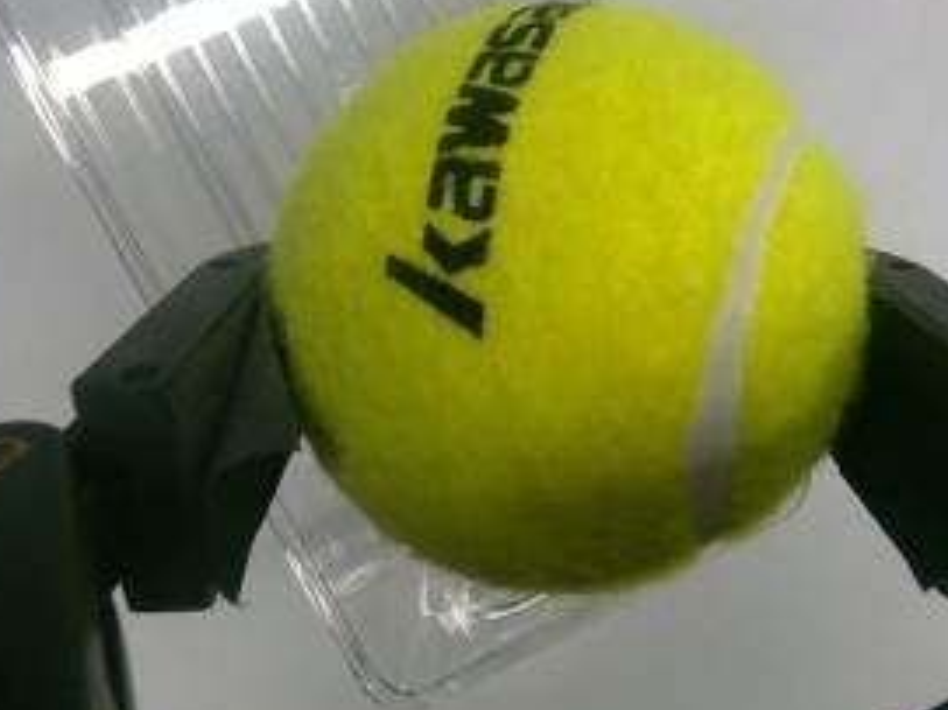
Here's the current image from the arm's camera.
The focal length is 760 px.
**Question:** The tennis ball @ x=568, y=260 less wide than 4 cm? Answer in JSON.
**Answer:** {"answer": false}

